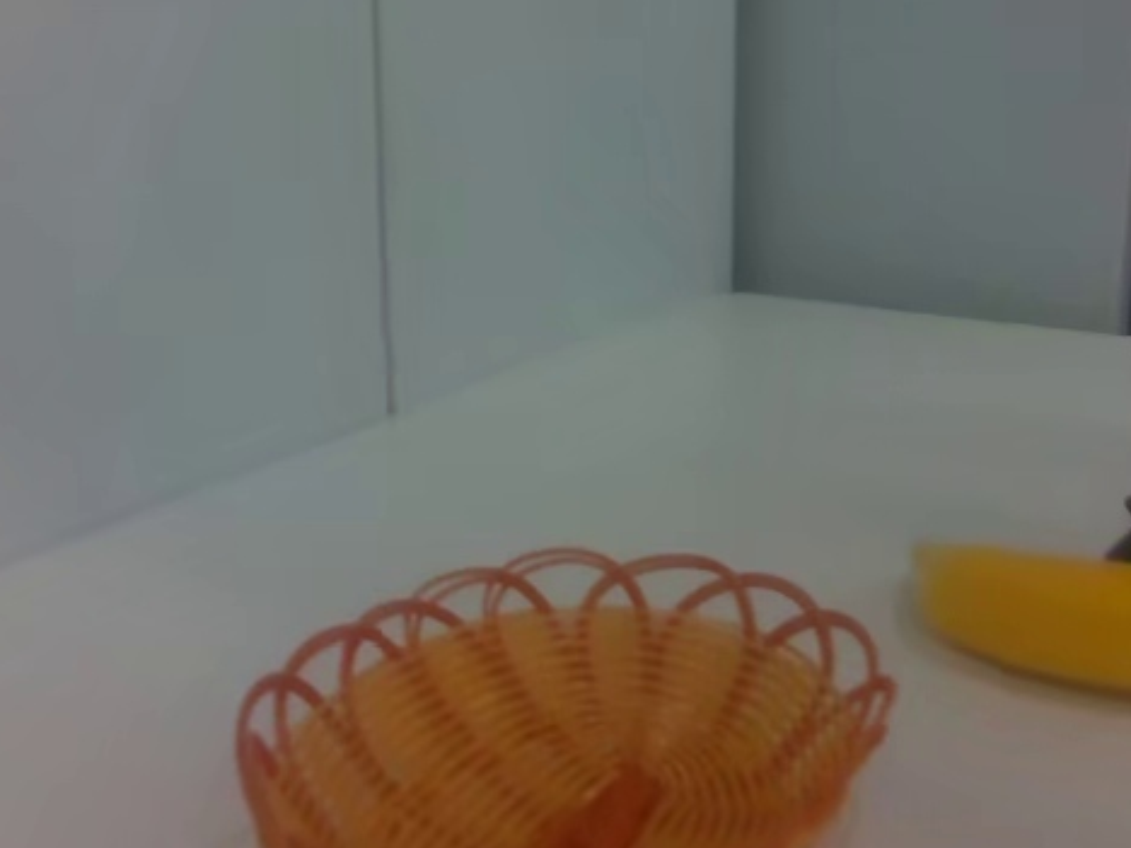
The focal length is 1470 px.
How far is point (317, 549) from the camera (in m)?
0.576
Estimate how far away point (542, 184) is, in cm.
79.9
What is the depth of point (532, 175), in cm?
79.2
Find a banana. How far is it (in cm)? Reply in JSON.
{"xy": [1040, 614], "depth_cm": 44.2}
